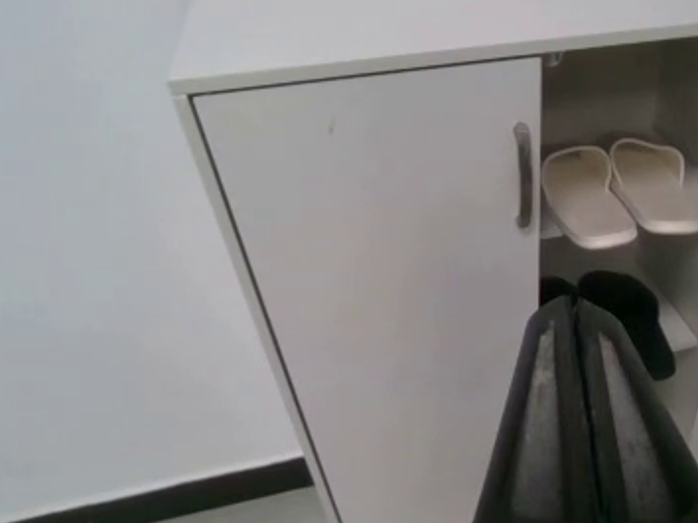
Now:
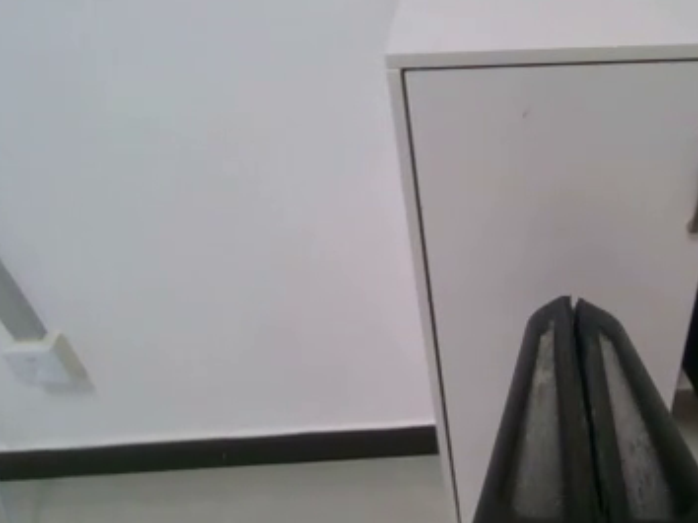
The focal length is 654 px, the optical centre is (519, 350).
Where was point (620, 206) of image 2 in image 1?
[445, 209]
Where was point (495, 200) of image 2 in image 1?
[317, 218]
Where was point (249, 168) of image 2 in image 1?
[62, 214]
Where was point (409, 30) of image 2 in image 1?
[193, 55]
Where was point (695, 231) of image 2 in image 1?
[524, 226]
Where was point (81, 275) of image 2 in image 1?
out of view
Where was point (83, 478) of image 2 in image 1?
out of view
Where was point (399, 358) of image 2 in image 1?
[267, 390]
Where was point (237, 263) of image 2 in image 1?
[67, 316]
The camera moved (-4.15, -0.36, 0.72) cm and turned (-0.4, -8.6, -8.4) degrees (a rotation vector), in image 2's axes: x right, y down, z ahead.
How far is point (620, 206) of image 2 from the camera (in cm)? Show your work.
Match in image 1: (445, 209)
Lens distortion: small
With the camera's turn undone = (445, 209) rotated by (0.4, 8.6, 8.4) degrees = (565, 203)
Shift in x = 565 - 620 = -55 px
Pixels from centre = 565 - 519 = 46 px
Depth = (focal length × move right - pixels from centre × move ahead) / shift = (654 × (-4.15) - 46 × 0.72) / (-55) = (-2714.1 - 33.12) / (-55) = -2747.22 / (-55) = 49.9 cm
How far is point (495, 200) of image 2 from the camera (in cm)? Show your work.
Match in image 1: (317, 218)
Lens distortion: small
With the camera's turn undone = (317, 218) rotated by (0.4, 8.6, 8.4) degrees = (441, 197)
Shift in x = 441 - 495 = -54 px
Pixels from centre = 441 - 519 = -78 px
Depth = (focal length × move right - pixels from centre × move ahead) / shift = (654 × (-4.15) - (-78) × 0.72) / (-54) = (-2714.1 - (-56.16)) / (-54) = -2657.94 / (-54) = 49.2 cm
